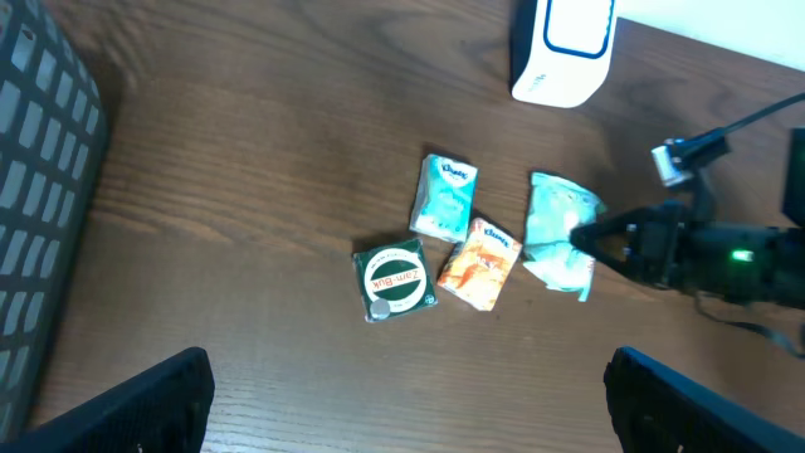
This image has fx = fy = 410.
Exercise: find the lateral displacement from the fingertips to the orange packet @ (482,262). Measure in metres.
0.070 right

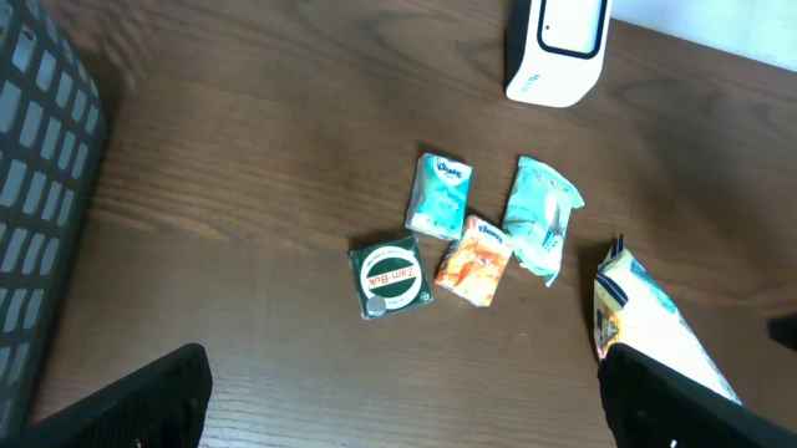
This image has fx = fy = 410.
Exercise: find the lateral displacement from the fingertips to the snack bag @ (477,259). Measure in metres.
0.070 right

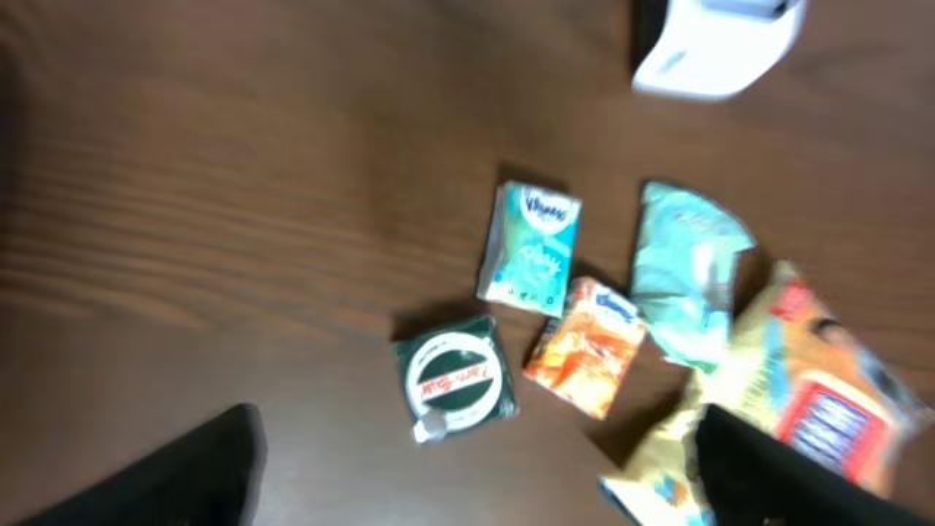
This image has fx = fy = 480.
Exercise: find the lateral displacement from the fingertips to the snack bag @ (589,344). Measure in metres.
0.072 right

